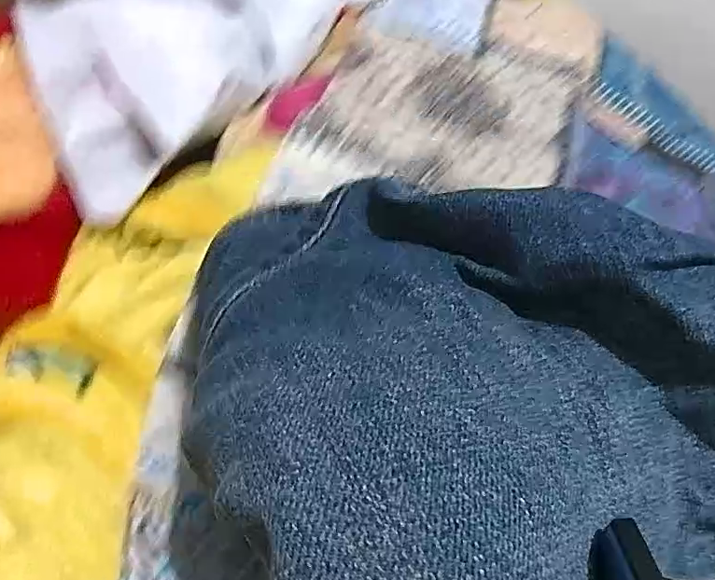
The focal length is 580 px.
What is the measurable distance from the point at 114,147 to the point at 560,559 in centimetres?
40.6

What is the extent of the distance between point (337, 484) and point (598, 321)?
84 mm

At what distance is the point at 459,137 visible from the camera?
489mm

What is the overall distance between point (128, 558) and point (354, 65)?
439 mm

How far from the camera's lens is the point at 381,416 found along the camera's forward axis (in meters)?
0.103

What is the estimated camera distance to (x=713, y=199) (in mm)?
565

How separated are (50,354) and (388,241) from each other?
20.0cm

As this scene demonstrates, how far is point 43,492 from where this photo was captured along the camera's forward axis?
19.8 cm

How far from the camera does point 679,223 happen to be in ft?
1.707

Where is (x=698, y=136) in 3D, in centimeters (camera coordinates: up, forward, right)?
(21.8, 63.1, 42.3)

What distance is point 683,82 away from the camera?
1274 mm

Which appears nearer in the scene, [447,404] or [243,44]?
[447,404]

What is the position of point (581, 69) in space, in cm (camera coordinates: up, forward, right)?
(25.8, 57.9, 23.6)

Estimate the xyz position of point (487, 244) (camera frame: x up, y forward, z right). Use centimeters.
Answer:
(1.2, 14.8, 3.4)

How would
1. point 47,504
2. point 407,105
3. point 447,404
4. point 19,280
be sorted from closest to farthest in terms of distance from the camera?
point 447,404 < point 47,504 < point 19,280 < point 407,105

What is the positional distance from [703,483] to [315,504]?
0.314ft

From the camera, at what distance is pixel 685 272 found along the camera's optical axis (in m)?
0.143

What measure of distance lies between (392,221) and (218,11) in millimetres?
460

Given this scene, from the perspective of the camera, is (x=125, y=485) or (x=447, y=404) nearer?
(x=447, y=404)

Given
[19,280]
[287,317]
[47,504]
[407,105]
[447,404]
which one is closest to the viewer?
[447,404]

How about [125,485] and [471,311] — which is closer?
[471,311]

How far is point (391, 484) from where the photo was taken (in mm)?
92

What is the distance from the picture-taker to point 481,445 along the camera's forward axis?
99 millimetres
